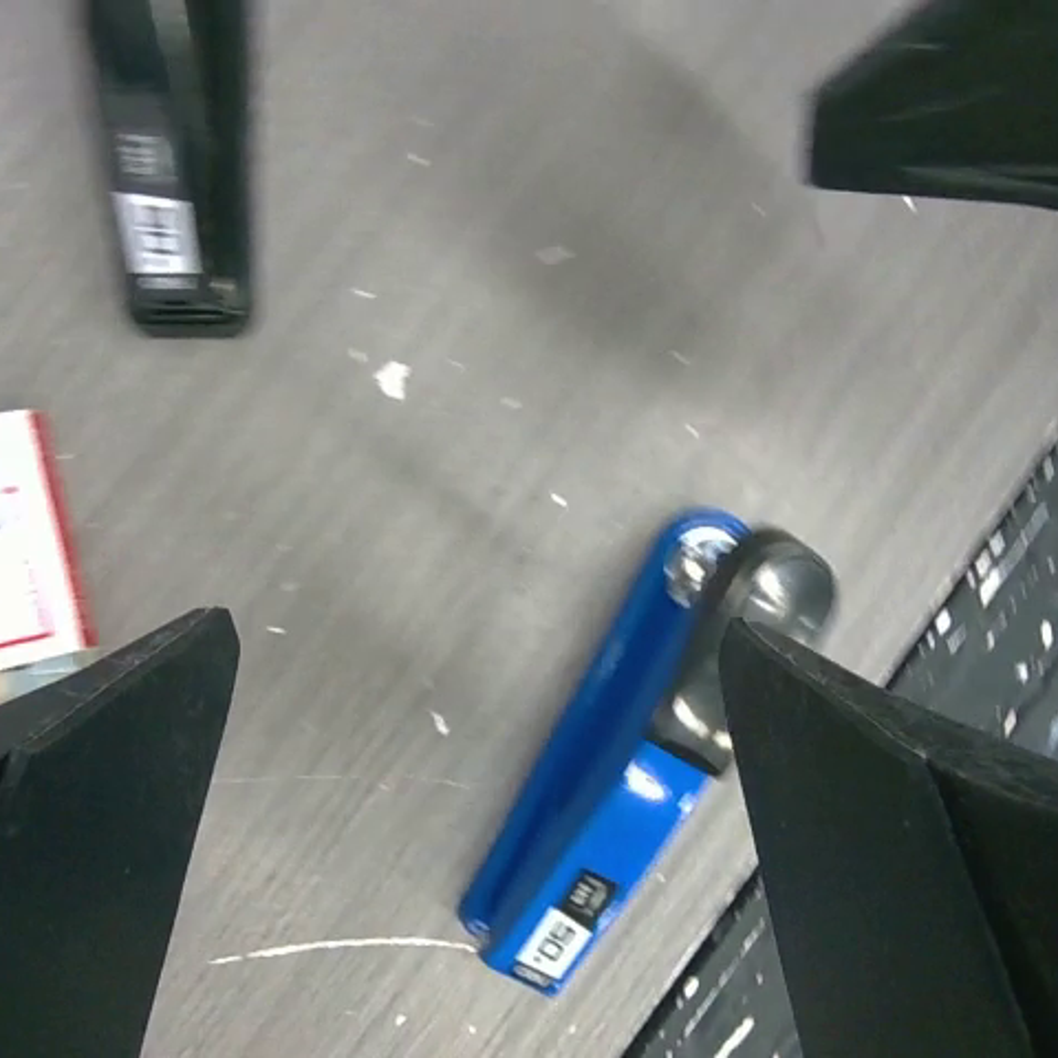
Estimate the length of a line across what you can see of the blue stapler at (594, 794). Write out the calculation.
Real size ≈ 14.5 cm
Endpoints: (482, 958), (777, 529)
Size in the image = √((777 - 482)² + (958 - 529)²) = 521 px
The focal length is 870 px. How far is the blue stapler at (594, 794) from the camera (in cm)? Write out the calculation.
Depth = focal length × real size / size in the image = 870 × 14.5 / 521 = 24.2 cm
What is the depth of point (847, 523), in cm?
29.0
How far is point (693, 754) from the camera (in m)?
0.23
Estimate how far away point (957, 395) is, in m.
0.30
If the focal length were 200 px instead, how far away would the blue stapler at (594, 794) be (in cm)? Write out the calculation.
Depth = focal length × real size / size in the image = 200 × 14.5 / 521 = 5.6 cm
